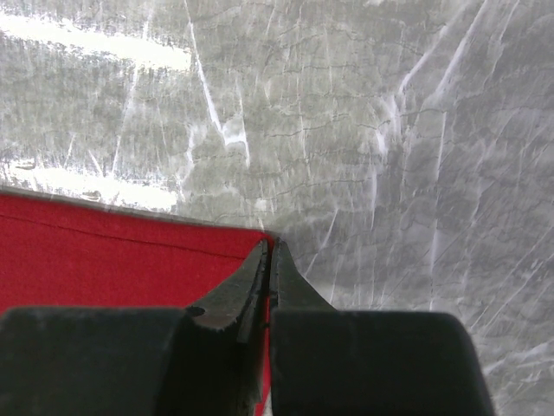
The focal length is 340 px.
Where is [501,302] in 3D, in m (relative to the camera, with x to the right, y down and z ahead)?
(0.103, 0.045, 0.158)

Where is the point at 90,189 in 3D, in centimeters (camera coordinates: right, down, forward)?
(-8.3, -0.7, 14.4)

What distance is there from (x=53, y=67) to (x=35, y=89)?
0.040ft

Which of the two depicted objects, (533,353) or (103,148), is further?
(533,353)

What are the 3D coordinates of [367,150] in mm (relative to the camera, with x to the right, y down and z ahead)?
(33, -22, 134)

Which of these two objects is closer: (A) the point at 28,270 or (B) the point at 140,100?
(B) the point at 140,100

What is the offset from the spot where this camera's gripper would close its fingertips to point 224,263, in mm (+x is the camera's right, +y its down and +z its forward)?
(-22, 7, 6)

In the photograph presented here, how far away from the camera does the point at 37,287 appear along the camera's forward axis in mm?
164

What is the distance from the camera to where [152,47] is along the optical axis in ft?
0.402

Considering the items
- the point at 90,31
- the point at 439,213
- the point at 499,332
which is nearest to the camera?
the point at 90,31

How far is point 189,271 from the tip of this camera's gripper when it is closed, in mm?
41

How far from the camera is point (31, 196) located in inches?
5.76

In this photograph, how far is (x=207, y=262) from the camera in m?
0.155

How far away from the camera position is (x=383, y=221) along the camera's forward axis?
14.5 cm

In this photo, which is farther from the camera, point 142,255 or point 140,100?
point 142,255

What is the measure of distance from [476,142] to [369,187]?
0.044 metres

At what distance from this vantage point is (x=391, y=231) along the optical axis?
14.7cm

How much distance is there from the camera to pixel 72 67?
0.413ft

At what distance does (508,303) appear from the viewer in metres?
0.159

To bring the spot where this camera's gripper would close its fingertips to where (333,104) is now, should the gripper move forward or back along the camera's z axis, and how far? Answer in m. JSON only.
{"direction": "back", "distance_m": 0.021}

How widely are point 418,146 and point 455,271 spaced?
6.2 cm

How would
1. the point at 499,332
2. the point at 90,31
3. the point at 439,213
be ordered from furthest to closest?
1. the point at 499,332
2. the point at 439,213
3. the point at 90,31

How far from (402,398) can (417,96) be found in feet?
0.392

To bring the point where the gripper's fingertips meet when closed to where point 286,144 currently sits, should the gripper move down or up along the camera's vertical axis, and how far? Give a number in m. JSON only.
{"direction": "up", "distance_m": 0.043}

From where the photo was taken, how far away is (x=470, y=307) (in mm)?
160

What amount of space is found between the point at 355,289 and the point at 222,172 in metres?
0.081

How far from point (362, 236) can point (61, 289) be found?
0.479 feet
